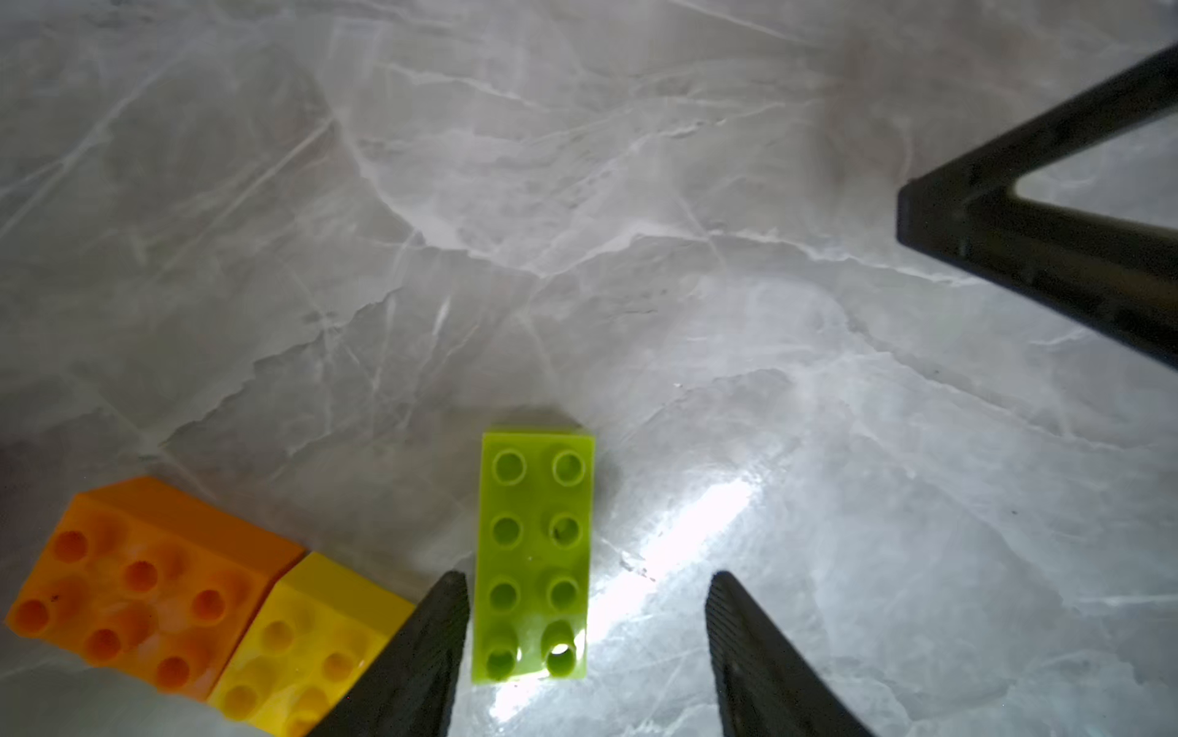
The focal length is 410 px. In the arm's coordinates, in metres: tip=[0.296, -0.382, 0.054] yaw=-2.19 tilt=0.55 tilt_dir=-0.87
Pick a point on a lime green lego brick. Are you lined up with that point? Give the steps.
Lime green lego brick: at (535, 554)
Where the gripper would land: (576, 564)
Gap right in the picture ≈ -0.011 m
Gap up in the picture ≈ 0.003 m
Picture right, in the arm's axes = (cos(yaw), sin(yaw)) = (cos(-2.19), sin(-2.19)) = (-0.580, -0.814)
Picture up, in the arm's axes = (-sin(yaw), cos(yaw)) = (0.814, -0.580)
Move = gap right · picture right + gap up · picture up = -0.011 · (-0.580, -0.814) + 0.003 · (0.814, -0.580) = (0.009, 0.007) m
Goal = tip + move = (0.296, -0.382) + (0.009, 0.007) = (0.305, -0.375) m
Length of the move = √(0.009² + 0.007²) = 0.011 m
Lined up (within 0.02 m)? 0.011 < 0.02, so yes
